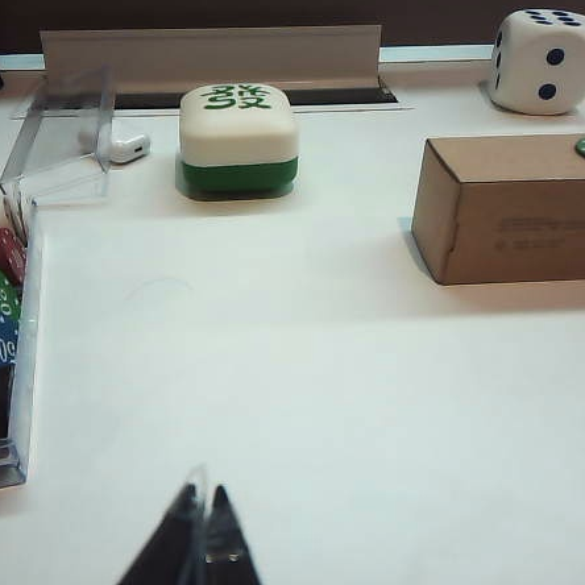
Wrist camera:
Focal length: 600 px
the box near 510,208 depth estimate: 33.4 centimetres
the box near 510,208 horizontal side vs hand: right
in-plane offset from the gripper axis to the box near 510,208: right by 14.6 centimetres, down by 5.2 centimetres
